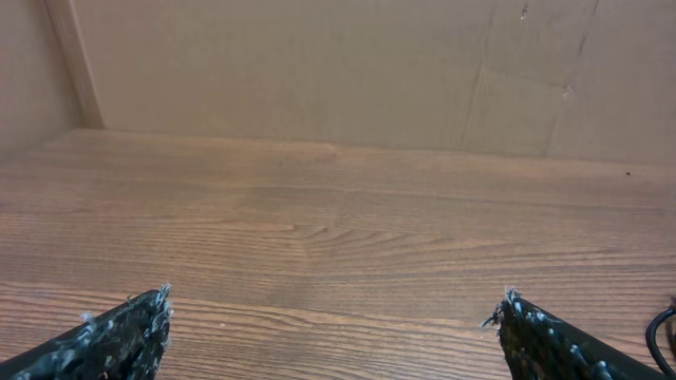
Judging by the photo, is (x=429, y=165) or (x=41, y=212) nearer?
(x=41, y=212)

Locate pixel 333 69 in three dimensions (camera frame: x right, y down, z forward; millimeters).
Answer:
(-10, -200, 565)

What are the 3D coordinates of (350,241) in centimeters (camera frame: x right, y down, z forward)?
(1.2, 5.6, 38.4)

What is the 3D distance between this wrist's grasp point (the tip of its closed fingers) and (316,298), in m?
0.228

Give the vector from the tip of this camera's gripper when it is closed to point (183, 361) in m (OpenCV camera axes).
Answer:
(-0.116, 0.095, 0.160)

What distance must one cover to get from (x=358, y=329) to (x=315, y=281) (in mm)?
67

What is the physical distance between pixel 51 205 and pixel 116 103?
275 mm

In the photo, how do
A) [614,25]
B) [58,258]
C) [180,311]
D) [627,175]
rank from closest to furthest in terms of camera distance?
1. [180,311]
2. [58,258]
3. [614,25]
4. [627,175]

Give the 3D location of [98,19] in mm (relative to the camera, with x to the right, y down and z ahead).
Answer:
(-396, -282, 560)

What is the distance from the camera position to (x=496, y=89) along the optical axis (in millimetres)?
559

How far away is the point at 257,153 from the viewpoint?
1.893 ft

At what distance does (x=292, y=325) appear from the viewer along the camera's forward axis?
286mm

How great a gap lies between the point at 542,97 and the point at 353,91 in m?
0.311

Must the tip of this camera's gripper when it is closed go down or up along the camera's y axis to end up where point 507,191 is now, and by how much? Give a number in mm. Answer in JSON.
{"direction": "up", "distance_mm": 32}

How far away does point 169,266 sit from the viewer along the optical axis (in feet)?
1.116

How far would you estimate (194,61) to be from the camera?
57.9 cm

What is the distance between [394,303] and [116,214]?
345 mm

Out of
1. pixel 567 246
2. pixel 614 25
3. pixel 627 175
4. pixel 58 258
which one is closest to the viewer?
pixel 58 258

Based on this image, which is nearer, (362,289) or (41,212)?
(362,289)

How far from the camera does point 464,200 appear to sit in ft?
1.538

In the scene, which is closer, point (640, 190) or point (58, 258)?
point (58, 258)

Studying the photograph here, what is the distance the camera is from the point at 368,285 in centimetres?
32.8

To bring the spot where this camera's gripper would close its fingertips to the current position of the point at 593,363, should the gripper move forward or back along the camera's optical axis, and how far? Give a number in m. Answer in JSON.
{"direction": "back", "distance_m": 0.033}

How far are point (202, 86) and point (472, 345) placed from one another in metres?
0.566

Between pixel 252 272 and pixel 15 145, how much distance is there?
1.747ft

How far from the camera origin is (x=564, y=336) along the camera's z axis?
7.0cm

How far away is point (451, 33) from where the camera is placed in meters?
0.525
